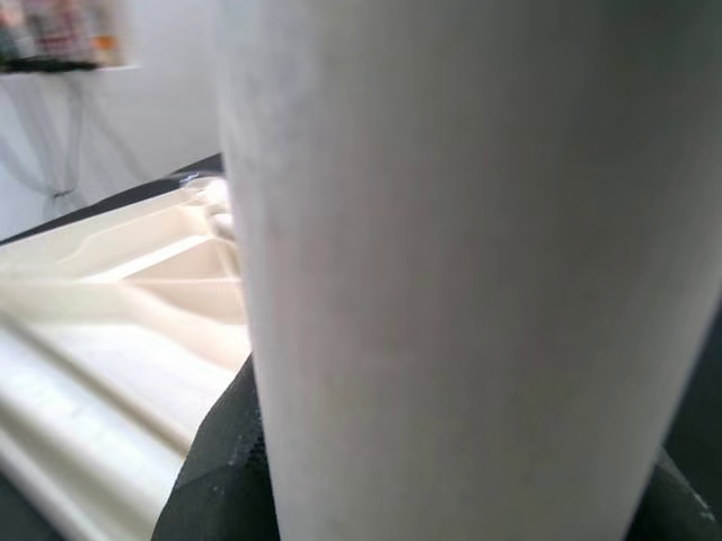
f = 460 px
What's the depth of the leg near (451, 283) in this frame, in inches?
Answer: 1.9 inches
What's the camera depth reading for the spot at pixel (472, 344), in inches?
Answer: 2.0 inches
Let me know the depth of the spot at pixel (657, 85). (in inches)
Answer: 1.6 inches
